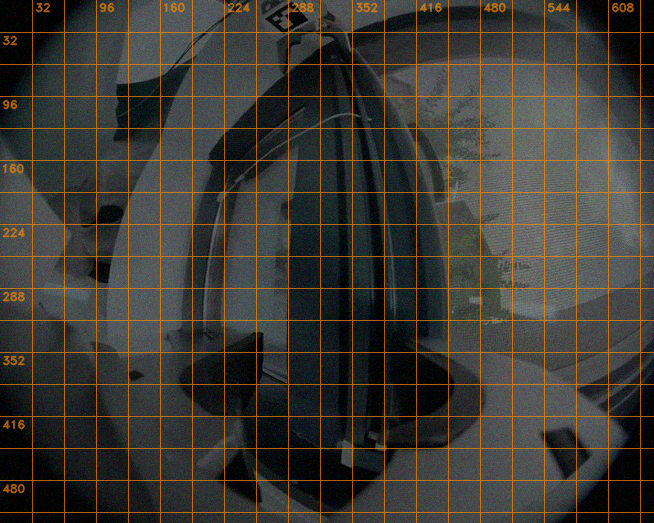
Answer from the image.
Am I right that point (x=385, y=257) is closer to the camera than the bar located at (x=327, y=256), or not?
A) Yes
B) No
A
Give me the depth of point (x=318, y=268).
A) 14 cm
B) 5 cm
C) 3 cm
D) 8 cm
A
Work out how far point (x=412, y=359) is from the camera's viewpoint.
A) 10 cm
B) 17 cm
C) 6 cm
C
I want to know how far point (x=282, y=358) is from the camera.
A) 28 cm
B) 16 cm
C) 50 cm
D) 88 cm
A
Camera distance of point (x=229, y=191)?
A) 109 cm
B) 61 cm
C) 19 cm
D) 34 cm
B
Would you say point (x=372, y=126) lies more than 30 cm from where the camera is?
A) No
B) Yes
A
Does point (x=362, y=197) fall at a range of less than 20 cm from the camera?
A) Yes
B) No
A
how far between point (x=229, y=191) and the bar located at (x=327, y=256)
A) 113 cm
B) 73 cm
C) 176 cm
B
